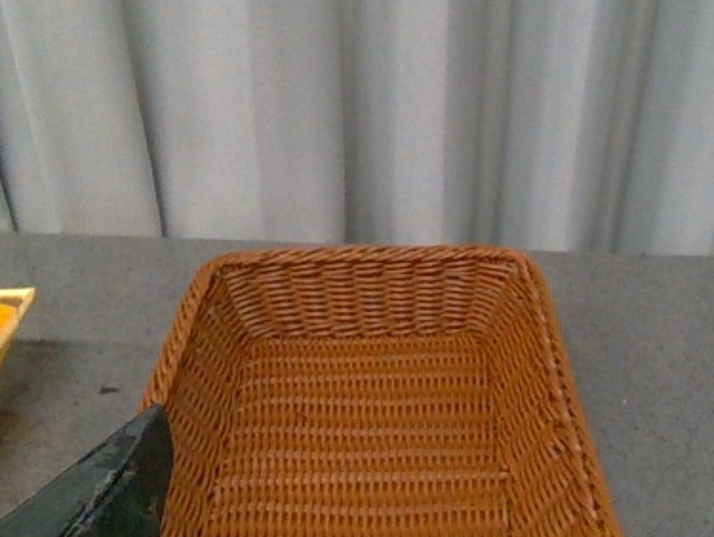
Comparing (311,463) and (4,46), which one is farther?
(4,46)

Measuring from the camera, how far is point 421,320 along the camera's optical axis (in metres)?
0.558

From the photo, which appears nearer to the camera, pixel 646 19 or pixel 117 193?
pixel 646 19

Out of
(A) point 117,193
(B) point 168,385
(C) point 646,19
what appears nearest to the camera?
(B) point 168,385

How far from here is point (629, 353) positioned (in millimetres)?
551

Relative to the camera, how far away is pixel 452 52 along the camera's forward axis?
1.982ft

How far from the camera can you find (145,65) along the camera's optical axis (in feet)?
2.151

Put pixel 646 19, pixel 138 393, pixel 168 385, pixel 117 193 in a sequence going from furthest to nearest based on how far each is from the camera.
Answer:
pixel 117 193, pixel 646 19, pixel 138 393, pixel 168 385

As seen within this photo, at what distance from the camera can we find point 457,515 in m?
0.414

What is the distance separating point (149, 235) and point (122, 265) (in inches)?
2.17

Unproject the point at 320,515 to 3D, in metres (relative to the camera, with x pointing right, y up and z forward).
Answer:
(-0.019, -0.135, 0.420)

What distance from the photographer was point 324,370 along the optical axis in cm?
52.5

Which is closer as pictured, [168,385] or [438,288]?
[168,385]

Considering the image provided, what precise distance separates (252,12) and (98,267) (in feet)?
0.854

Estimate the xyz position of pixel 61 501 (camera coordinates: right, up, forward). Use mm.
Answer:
(-31, -24, 81)

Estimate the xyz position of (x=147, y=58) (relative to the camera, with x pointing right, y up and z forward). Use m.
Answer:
(-0.177, 0.179, 0.652)

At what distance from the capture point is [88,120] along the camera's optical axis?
653mm

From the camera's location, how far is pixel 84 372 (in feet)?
1.818

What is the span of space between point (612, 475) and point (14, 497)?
1.159ft

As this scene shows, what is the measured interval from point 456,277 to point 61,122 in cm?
36.2

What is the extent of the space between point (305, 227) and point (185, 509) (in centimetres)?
33.8

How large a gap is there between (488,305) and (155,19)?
1.183ft

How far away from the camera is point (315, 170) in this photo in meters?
0.674
